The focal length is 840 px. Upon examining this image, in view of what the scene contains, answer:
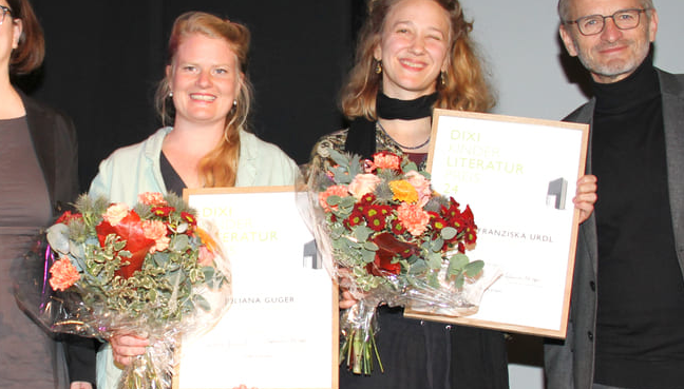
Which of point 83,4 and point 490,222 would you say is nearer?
point 490,222

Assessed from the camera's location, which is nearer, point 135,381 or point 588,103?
point 135,381

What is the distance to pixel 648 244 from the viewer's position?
7.96ft

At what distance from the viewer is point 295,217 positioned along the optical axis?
7.40 ft

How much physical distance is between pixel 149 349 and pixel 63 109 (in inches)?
66.8

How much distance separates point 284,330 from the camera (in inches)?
87.6

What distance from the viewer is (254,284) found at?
2241 millimetres

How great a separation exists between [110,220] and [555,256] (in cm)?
119

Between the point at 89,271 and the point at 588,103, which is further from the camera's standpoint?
the point at 588,103

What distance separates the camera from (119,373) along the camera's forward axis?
232 centimetres

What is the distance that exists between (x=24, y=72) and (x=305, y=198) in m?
1.06

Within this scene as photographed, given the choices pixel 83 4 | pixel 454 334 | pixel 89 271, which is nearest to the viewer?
pixel 89 271

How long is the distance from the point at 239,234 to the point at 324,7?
1500mm

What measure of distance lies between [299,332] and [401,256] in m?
0.38

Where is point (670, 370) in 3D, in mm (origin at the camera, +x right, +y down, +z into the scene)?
(898, 479, 2359)

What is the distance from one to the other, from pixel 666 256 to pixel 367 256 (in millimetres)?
923

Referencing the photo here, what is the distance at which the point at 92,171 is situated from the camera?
3541 mm

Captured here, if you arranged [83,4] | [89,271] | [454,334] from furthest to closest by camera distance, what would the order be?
[83,4], [454,334], [89,271]

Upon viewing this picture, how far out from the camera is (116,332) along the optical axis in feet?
6.91

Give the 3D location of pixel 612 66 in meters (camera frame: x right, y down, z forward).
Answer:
(0.82, -0.39, 2.53)

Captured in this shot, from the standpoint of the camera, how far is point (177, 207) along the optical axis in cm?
209

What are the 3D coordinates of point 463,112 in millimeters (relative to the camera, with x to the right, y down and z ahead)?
(340, -231, 2339)

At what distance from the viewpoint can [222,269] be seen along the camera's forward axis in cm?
215
